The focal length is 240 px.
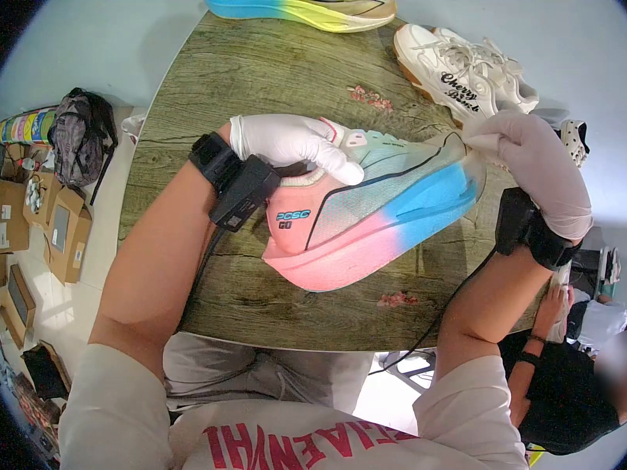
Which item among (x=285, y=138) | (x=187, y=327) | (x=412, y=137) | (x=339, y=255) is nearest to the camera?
(x=285, y=138)

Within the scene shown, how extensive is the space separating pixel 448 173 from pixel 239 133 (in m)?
0.202

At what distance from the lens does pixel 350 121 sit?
290 mm

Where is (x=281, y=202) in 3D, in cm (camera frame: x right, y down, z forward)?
(-2.8, -2.9, 21.5)

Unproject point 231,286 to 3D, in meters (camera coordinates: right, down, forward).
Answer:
(-0.098, 0.061, 0.272)

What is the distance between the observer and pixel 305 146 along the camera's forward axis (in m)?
0.192

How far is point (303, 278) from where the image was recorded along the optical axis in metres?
0.220

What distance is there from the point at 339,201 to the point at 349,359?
1.039ft

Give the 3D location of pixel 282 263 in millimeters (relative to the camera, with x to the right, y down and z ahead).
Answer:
(-29, 28, 229)

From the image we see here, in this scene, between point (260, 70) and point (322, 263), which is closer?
point (322, 263)

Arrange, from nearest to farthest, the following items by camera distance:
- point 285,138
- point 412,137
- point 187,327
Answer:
1. point 285,138
2. point 187,327
3. point 412,137

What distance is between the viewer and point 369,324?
12.14 inches

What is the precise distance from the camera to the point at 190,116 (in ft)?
0.819

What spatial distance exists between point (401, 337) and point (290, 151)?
0.967ft

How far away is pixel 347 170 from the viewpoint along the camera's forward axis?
19.7 cm

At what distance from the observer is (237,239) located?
10.71 inches

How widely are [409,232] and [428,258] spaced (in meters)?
0.139

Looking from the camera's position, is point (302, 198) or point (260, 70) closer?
point (302, 198)

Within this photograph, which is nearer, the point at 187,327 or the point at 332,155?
the point at 332,155

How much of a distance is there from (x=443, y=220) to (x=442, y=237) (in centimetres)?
13.6

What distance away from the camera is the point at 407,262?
0.315 m

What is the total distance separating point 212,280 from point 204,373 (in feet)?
0.759

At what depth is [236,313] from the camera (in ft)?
0.897
